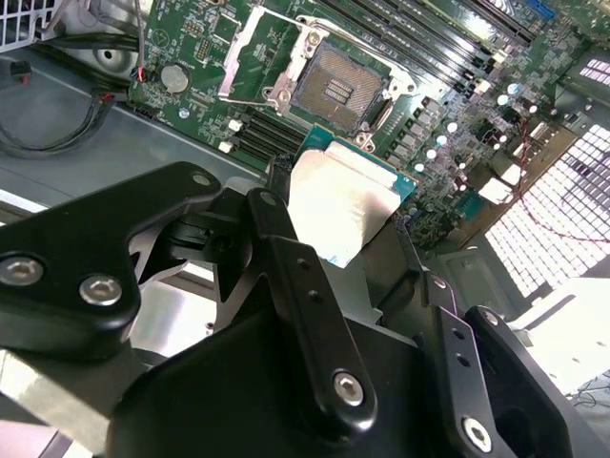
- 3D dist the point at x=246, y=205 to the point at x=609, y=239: 23 cm
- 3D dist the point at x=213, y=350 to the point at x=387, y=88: 26 cm
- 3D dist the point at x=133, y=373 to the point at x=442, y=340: 7 cm
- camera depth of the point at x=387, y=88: 29 cm
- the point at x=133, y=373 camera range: 6 cm
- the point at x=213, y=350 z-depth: 7 cm
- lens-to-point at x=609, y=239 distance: 22 cm
